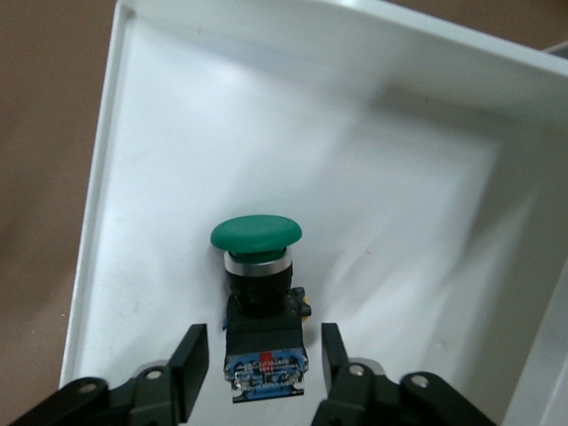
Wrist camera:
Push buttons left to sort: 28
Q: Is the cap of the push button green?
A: Yes, the cap of the push button is green.
Q: How much lateral travel brings the tool tip in line with the point @ <99, 214>?
A: Left by 10.6cm
Q: Along the approach direction, how far must the gripper still advance to reach the button @ <256, 292>?
A: ~1.5cm
Q: how far ahead along the gripper direction is the point @ <99, 214>
A: ~5.8cm
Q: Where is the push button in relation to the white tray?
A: Inside the white tray
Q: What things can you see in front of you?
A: A green push button, a white tray, a brown surface and black gripper fingers
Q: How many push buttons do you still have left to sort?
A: I have 28 push buttons left to sort.
